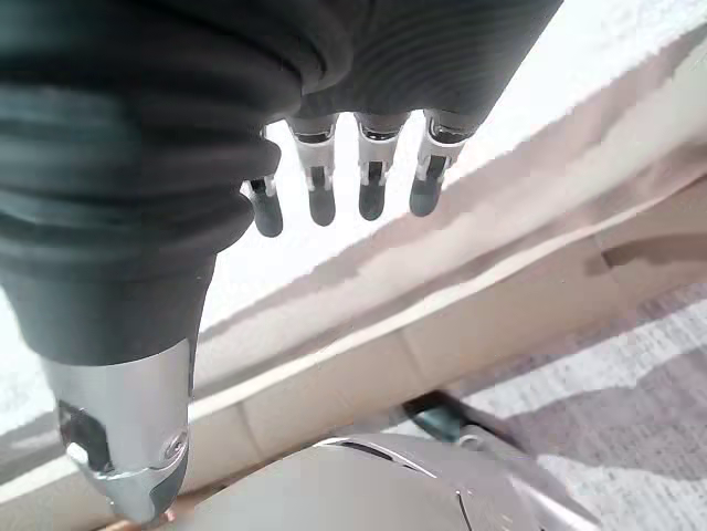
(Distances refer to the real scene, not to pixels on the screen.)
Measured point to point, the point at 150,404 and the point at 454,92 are 0.107 meters apart.
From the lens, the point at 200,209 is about 0.061 meters away.
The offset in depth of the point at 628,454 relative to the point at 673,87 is 0.251 meters.
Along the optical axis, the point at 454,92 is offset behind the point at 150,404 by 0.021 meters.
